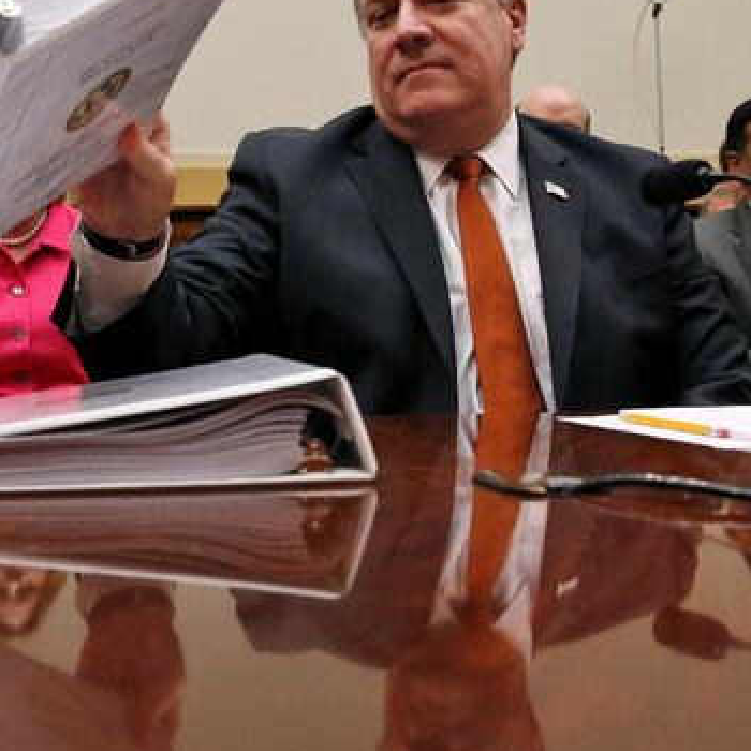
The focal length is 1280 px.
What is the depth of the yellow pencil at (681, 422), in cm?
90.8
